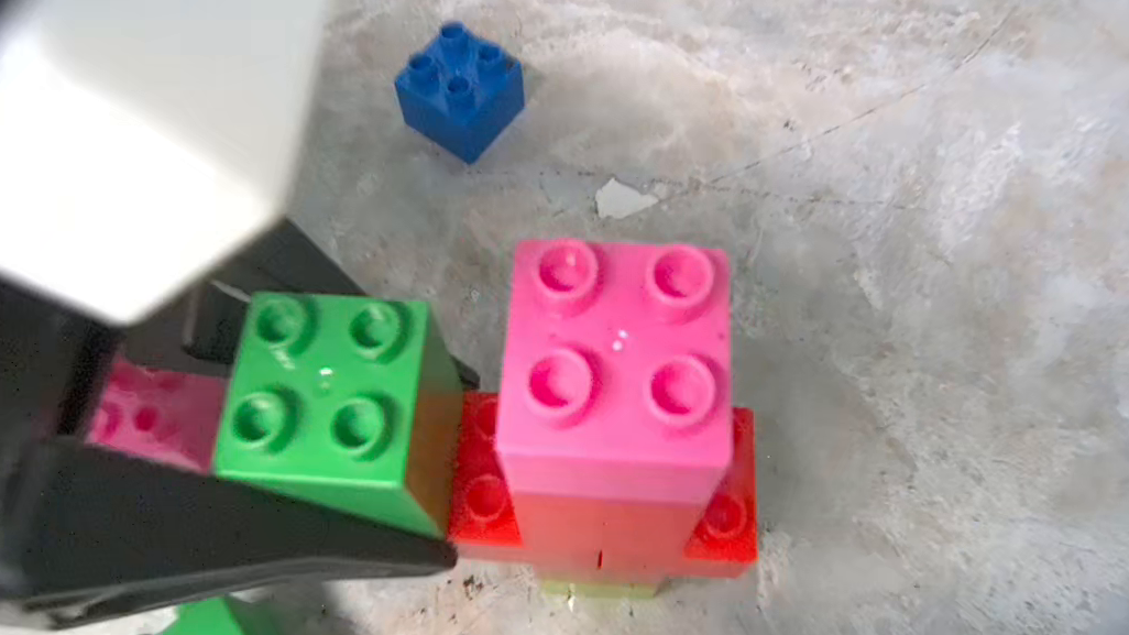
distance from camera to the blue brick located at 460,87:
24.9 cm
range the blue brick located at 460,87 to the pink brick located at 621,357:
17.2 cm
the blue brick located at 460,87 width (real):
3.8 cm
